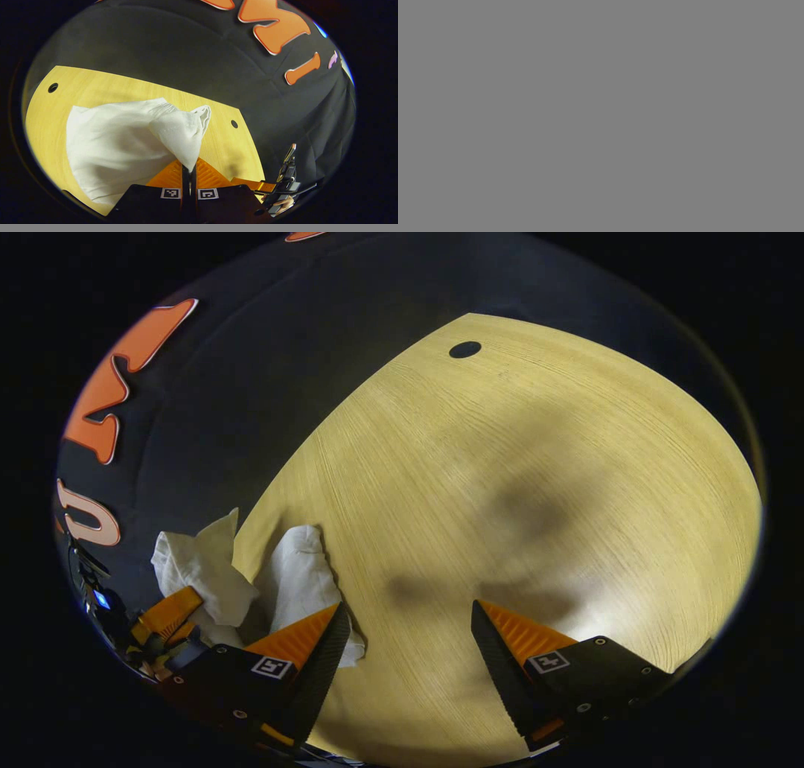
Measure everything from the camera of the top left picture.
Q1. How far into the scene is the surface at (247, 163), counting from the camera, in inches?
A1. 15

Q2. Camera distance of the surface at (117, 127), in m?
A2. 0.17

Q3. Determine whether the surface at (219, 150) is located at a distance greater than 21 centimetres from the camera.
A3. yes

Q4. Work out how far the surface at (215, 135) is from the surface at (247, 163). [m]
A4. 0.20

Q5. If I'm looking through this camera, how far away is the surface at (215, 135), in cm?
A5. 37

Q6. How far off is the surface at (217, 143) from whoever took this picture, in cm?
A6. 35

